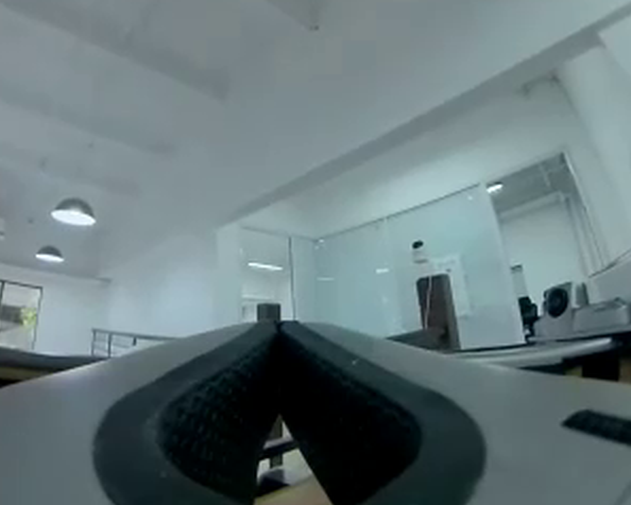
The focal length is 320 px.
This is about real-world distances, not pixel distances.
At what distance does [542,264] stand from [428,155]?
169.65 inches

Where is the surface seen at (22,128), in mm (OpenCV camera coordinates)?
(-4421, -1648, 3434)

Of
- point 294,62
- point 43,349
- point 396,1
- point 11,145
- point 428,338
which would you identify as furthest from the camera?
point 43,349

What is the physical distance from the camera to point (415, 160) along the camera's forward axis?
450.7 centimetres

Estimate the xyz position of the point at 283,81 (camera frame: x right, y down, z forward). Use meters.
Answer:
(-0.309, -1.771, 3.011)

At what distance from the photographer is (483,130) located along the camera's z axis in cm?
390.1

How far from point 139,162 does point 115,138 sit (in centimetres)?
74.5

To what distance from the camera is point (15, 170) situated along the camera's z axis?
4.251 metres

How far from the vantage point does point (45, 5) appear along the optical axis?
6.375 feet

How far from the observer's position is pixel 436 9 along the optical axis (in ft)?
6.185

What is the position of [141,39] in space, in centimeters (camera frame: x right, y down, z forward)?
(-192.3, -230.0, 270.1)

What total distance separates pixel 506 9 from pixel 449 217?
2880 millimetres

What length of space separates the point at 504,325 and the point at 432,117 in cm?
275.9

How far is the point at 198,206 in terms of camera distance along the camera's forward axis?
3.989 metres

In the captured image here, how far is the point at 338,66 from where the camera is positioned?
2.516 metres

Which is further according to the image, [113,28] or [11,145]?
[11,145]

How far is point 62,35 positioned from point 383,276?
16.993 feet

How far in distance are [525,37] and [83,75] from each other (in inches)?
178.46

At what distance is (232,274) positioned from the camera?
170.33 inches

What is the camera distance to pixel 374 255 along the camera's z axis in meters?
4.865

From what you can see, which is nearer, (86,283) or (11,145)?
(11,145)

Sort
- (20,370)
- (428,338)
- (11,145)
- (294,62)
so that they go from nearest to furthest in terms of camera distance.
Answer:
(20,370) → (428,338) → (294,62) → (11,145)

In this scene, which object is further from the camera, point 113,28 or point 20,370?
point 113,28
